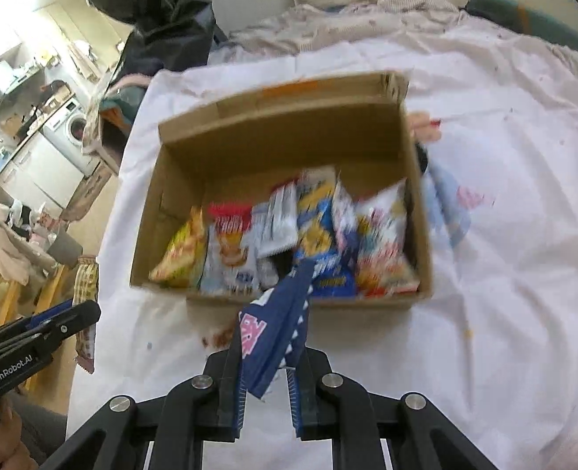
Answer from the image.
Q1. in the picture how much farther away the surface at (x=372, y=155) is than the surface at (x=330, y=427)
A1. 25.0cm

Q2. in the picture how much farther away the surface at (x=205, y=89) is than the surface at (x=409, y=306)
A2. 37.9cm

Q3. in the picture how much farther away the surface at (x=72, y=92) is than the surface at (x=448, y=154)
A3. 160.4cm

Q4. Estimate the camera's range to the surface at (x=128, y=107).
A4. 51.0cm

